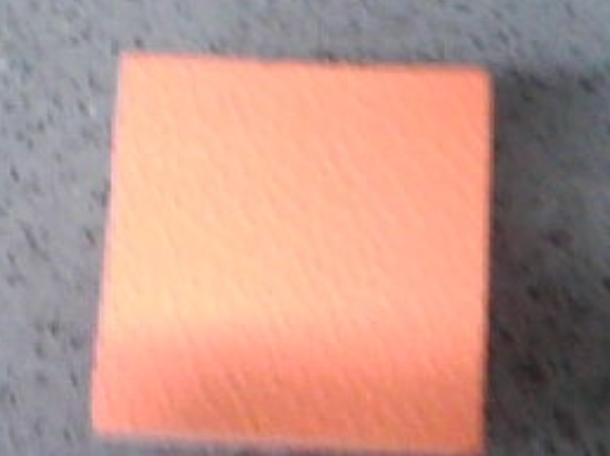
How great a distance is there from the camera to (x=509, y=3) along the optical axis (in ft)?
0.835

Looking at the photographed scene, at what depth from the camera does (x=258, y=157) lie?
0.186 metres

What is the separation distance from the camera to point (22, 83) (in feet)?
0.836

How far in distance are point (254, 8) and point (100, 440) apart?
9.9 cm

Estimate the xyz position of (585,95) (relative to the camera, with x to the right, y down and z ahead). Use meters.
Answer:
(0.059, -0.028, 0.249)

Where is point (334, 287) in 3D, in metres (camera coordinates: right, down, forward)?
(0.005, 0.009, 0.181)

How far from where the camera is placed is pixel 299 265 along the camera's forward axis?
182 millimetres

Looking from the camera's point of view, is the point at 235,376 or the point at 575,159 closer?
the point at 235,376

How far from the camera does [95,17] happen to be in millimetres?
258

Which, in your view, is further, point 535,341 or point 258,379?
point 535,341

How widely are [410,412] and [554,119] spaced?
0.096 m

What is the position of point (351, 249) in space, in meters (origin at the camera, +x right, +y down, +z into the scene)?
(0.007, 0.003, 0.182)

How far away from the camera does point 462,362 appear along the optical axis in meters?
0.178

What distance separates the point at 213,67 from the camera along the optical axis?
7.46 inches

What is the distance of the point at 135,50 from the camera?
256mm

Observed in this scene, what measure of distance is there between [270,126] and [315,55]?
70 mm

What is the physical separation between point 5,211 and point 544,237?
11.4 centimetres

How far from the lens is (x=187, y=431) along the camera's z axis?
177 mm

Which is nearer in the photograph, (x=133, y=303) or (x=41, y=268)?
(x=133, y=303)

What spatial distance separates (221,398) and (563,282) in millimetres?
93

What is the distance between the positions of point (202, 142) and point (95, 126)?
0.236 ft
